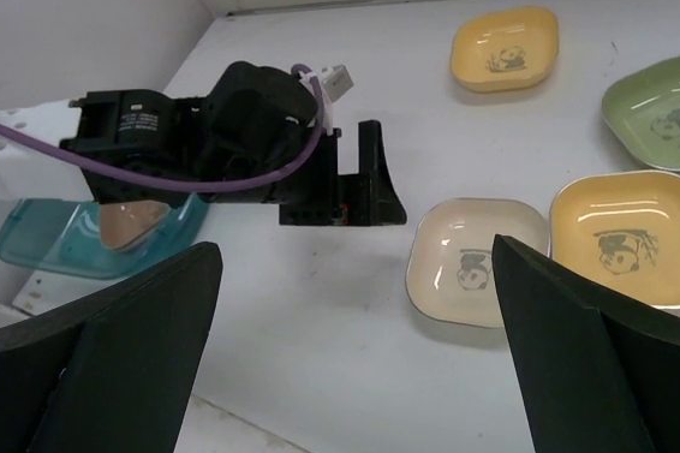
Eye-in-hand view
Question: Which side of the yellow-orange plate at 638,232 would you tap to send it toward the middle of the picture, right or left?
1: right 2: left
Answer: 1: right

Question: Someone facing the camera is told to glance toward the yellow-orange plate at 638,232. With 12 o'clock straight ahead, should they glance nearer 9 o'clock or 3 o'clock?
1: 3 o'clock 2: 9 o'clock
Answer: 2: 9 o'clock

